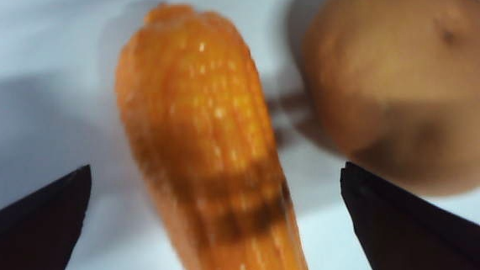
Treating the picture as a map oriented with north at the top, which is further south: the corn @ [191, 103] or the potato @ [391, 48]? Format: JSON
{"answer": "the corn"}
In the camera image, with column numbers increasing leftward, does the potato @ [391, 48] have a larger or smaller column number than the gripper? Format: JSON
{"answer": "smaller"}
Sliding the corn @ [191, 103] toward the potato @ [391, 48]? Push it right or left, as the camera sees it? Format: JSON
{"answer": "right"}
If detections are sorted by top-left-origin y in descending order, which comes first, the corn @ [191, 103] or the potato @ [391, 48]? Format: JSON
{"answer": "the corn"}
